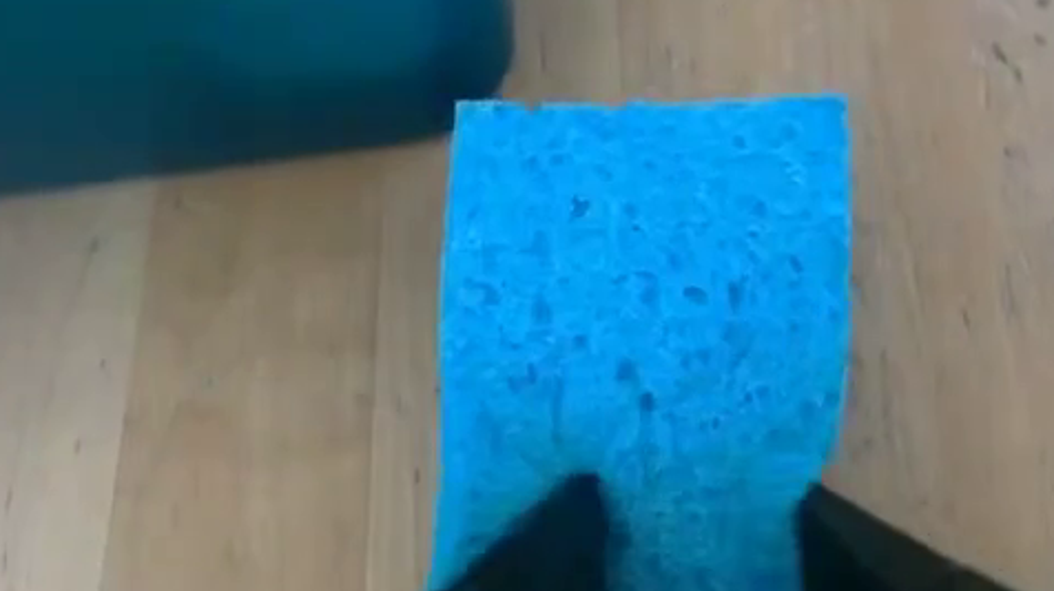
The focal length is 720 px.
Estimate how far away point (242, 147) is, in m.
0.13
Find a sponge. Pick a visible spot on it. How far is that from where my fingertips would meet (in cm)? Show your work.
Where the fingertips would meet: pixel (681, 500), depth ~ 11.0 cm
Sponge: pixel (645, 268), depth ~ 10.5 cm
Ahead = object depth - fingertip depth = 10.5 - 11.0 = -0.5 cm
Right of the fingertips ~ -0.6 cm
Down from the fingertips ~ -3.4 cm
Straight-line distance = sqrt(ahead**2 + right**2 + down**2) = sqrt((-0.5)**2 + (-0.6)**2 + (-3.4)**2) = 3.5 cm
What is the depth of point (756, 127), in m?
0.11
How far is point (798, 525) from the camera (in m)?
0.10
